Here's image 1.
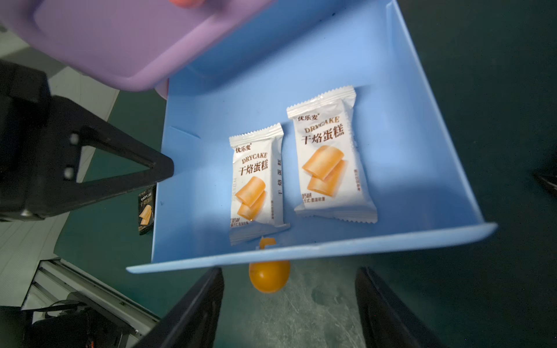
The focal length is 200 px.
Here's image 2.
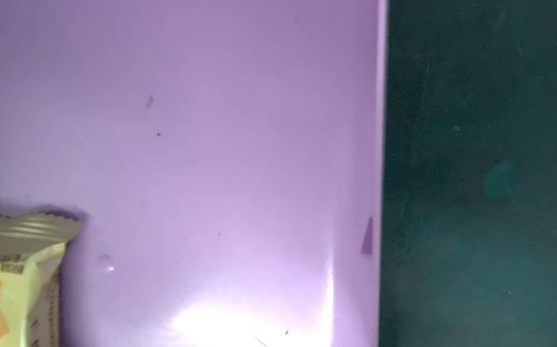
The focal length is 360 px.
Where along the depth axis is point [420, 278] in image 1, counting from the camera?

Close to 16.9cm.

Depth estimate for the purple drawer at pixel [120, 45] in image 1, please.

12.1cm or so.

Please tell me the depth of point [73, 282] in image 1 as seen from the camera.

About 38.5cm from the camera.

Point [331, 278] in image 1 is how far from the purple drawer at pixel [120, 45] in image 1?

Close to 24.4cm.

